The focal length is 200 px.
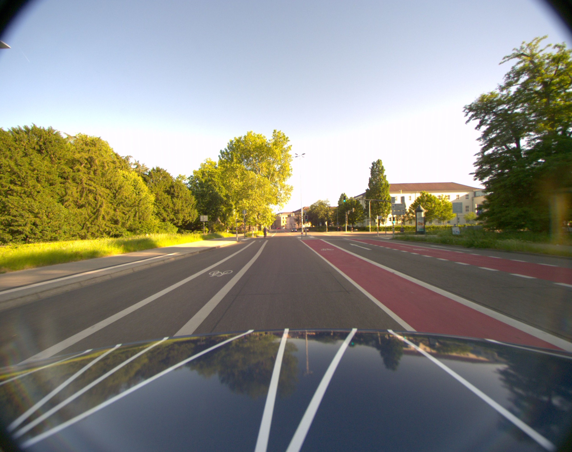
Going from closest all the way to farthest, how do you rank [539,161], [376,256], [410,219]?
1. [376,256]
2. [539,161]
3. [410,219]

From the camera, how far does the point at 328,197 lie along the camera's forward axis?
206 feet

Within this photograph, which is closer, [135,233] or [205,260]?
[205,260]

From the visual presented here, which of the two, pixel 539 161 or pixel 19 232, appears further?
pixel 19 232

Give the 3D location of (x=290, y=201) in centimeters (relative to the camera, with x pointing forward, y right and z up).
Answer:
(6066, 110, 818)

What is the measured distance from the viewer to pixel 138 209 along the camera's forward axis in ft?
111

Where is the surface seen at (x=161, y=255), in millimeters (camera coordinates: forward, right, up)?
(12628, -7917, -1710)

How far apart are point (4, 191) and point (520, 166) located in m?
52.7

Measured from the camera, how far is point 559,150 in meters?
17.0

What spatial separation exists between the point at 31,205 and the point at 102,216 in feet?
23.5

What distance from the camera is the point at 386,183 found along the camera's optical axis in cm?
5892

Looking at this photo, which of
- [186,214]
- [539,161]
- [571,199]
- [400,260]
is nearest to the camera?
[400,260]

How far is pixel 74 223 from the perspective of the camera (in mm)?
27293

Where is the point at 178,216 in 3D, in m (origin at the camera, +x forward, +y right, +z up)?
(42.87, -23.23, 2.42)

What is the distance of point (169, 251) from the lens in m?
14.5

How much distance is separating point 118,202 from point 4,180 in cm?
1176

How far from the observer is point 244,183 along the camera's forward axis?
4609 centimetres

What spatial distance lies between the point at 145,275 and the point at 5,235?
28.9 meters

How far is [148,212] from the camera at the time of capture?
34.7m

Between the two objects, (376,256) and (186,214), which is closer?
(376,256)

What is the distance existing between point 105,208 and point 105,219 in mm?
2310

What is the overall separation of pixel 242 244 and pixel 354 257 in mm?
13037

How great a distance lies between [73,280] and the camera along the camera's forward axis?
6647mm
